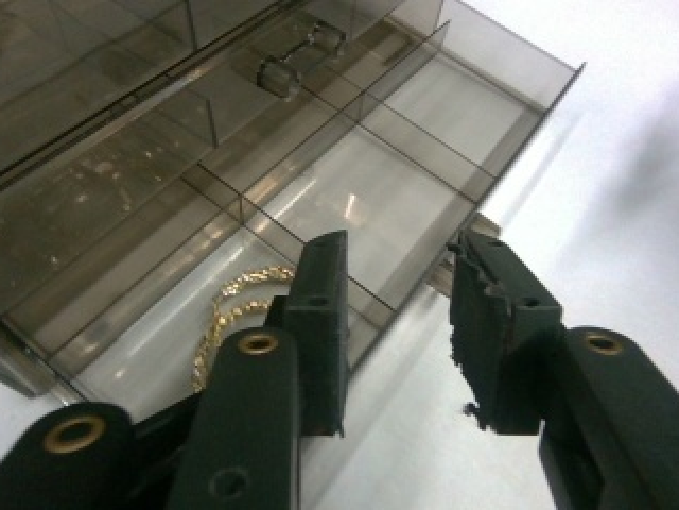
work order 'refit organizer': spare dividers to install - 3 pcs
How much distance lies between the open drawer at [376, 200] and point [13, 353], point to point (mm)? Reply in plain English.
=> Measured point to point, the open drawer at [376, 200] and point [13, 353] are 126 millimetres apart.
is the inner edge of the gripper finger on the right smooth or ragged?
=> ragged
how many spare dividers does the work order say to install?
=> 3 pcs
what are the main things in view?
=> see-through drawers, a chain, gripper fingers
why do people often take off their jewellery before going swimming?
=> it can slip off in the water or get damaged by chlorine or salt.
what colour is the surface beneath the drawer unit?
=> white
